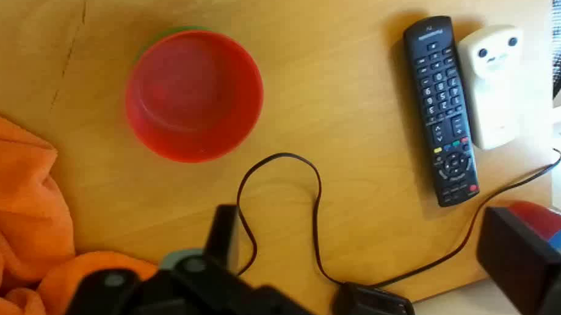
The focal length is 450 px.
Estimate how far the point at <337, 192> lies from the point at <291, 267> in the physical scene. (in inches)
I'd say 4.3 in.
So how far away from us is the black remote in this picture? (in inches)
The depth is 19.2 in.
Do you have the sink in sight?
no
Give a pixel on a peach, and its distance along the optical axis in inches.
This photo doesn't show any peach.
